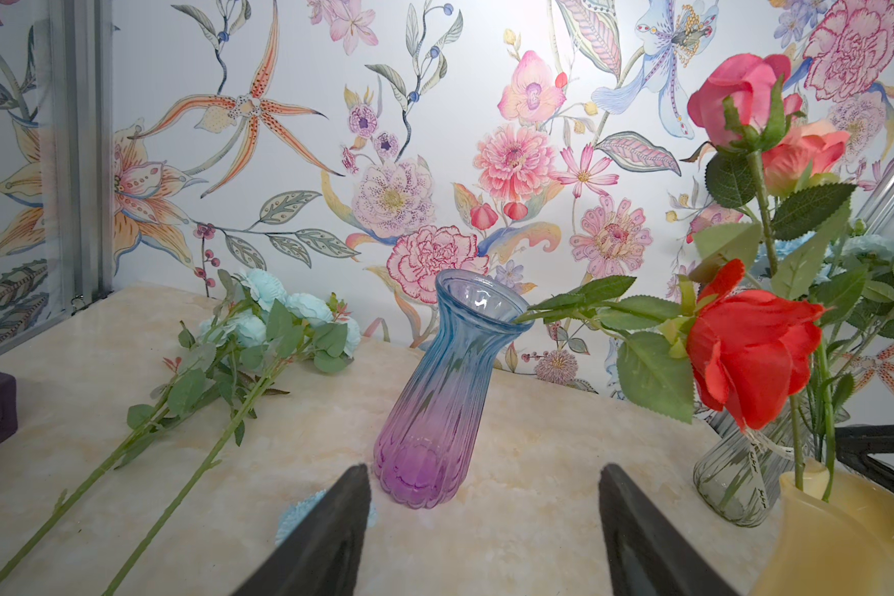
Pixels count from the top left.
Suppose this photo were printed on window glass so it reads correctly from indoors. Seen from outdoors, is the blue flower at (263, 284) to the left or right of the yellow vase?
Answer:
Right
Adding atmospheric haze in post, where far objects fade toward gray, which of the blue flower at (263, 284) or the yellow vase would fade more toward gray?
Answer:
The blue flower
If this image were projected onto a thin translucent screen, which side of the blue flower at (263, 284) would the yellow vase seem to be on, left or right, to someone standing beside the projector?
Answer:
Right
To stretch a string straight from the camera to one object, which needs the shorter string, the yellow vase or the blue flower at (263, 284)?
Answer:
The yellow vase
